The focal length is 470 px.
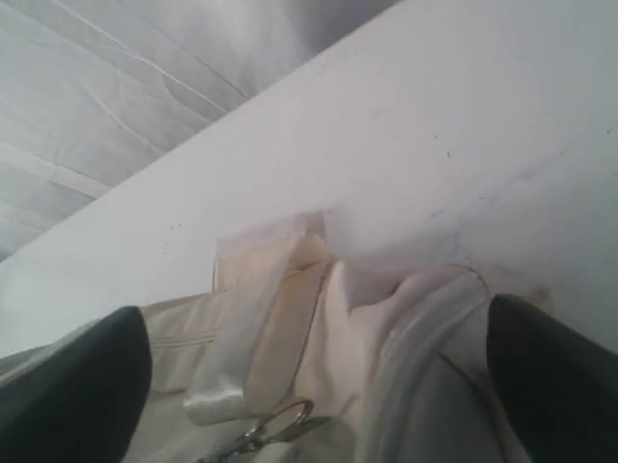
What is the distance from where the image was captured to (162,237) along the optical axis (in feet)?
2.048

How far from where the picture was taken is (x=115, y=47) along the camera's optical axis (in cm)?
64.4

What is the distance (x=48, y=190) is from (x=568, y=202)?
908 mm

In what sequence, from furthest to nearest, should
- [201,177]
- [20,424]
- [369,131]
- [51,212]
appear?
[51,212] > [201,177] > [369,131] > [20,424]

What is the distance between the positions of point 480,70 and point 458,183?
0.104 metres

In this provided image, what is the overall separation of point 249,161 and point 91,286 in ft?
1.076

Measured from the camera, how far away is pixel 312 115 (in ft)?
1.709

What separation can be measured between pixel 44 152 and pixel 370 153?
64.8 cm

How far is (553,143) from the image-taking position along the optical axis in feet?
1.082

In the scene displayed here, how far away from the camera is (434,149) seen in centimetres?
39.3

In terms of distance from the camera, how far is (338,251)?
0.415 m

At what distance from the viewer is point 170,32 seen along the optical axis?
2.019ft

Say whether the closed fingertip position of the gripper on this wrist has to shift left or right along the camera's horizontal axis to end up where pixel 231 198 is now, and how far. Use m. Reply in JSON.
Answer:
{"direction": "left", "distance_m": 0.091}

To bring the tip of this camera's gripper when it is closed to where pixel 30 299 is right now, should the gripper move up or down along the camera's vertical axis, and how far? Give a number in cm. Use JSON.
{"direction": "down", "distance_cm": 11.6}

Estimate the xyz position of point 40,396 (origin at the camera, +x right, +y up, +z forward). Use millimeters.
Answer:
(-44, -30, 79)

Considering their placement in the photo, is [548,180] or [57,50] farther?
[57,50]

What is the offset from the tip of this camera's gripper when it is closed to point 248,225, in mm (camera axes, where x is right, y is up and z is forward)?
(-66, 20, 395)

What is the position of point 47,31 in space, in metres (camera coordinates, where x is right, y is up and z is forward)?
(-0.336, 0.235, 0.621)

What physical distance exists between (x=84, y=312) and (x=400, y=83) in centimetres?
53.5

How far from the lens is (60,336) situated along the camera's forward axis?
700mm

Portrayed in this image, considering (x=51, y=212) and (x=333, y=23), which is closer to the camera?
(x=333, y=23)

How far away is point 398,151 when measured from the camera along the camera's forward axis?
1.372 feet

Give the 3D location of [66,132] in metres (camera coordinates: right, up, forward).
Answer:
(-0.398, 0.133, 0.791)

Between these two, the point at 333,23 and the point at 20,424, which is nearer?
the point at 20,424

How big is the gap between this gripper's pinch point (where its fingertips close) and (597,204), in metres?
0.252

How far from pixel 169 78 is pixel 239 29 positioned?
149 mm

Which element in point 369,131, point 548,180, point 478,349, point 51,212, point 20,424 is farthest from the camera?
point 51,212
